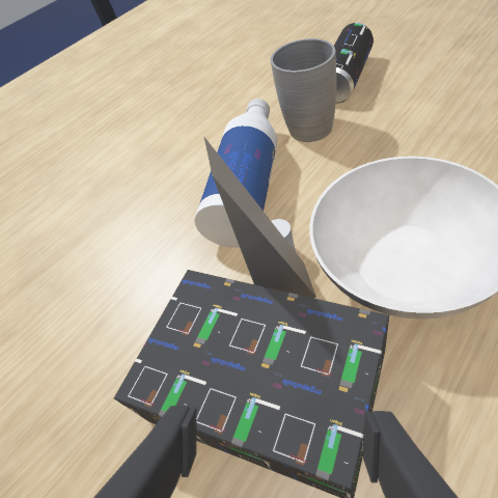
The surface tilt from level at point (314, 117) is 84°.
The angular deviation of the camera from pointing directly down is 40°.
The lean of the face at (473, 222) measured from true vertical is 41°.
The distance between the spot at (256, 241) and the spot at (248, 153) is 16.2 cm.
